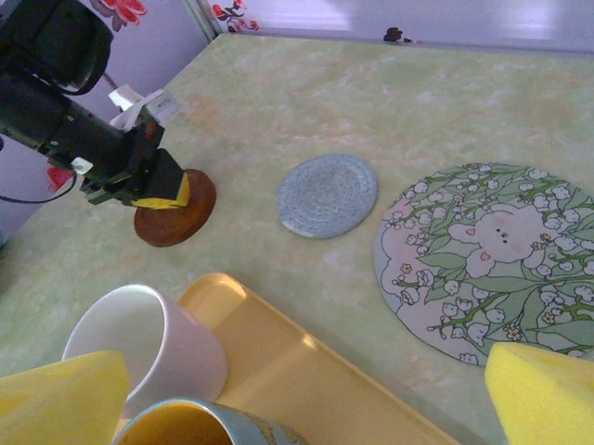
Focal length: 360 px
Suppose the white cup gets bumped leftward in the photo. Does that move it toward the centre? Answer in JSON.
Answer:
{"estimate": "no"}
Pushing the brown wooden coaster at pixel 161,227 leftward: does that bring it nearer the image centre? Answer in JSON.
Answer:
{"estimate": "no"}
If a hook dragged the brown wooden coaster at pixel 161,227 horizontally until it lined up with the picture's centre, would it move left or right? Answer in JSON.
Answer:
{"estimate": "right"}
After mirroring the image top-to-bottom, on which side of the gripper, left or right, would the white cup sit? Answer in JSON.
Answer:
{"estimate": "left"}
